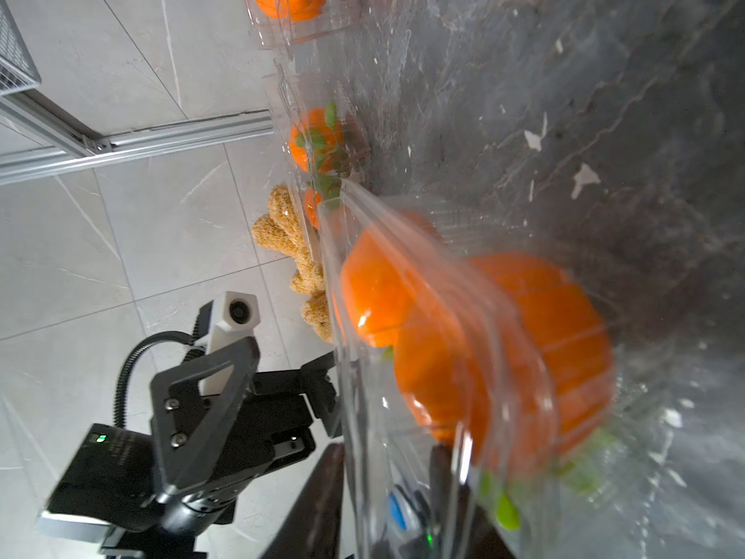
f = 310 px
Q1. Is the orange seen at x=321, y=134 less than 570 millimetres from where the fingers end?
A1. yes

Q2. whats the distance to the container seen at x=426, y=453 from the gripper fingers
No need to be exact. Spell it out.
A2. thirteen millimetres

